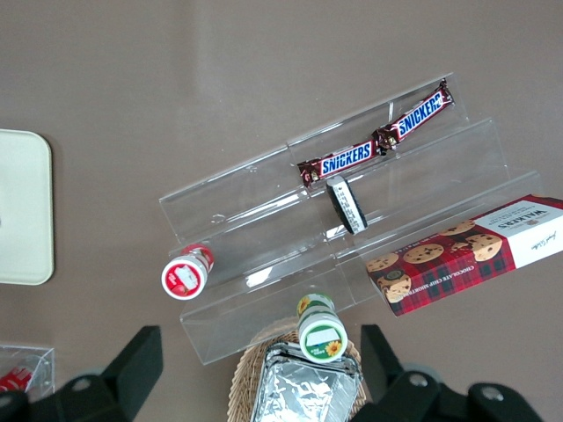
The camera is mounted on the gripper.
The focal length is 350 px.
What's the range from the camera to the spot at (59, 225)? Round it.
~23 inches

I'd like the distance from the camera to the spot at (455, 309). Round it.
~24 inches

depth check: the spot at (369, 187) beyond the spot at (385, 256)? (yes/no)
yes

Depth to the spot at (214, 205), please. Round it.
~23 inches

